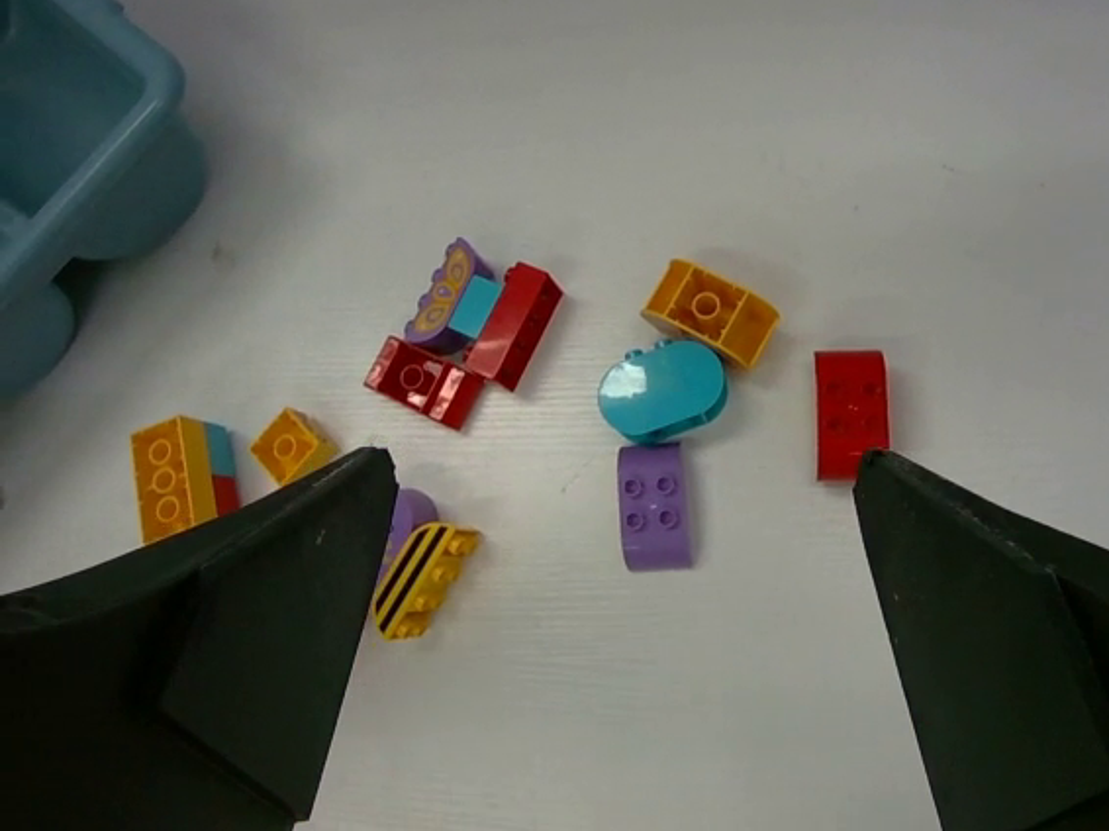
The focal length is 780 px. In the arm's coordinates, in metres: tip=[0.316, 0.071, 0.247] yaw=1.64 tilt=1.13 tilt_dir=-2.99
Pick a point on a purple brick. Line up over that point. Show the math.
Purple brick: pixel (655, 528)
Where the gripper would land: (717, 530)
Gap right in the picture ≈ -0.028 m
Gap up in the picture ≈ 0.000 m
Picture right, in the arm's axes = (cos(yaw), sin(yaw)) = (cos(1.64), sin(1.64)) = (-0.069, 0.998)
Picture up, in the arm's axes = (-sin(yaw), cos(yaw)) = (-0.998, -0.069)
Move = gap right × picture right + gap up × picture up = -0.028 × (-0.069, 0.998) + 0.000 × (-0.998, -0.069) = (0.002, -0.028) m
Target = tip + move = (0.316, 0.071) + (0.002, -0.028) = (0.318, 0.043) m
Length of the move = √(0.002² + (-0.028)²) = 0.028 m
Already lined up (within 0.02 m)? 0.028 ≥ 0.02, so no
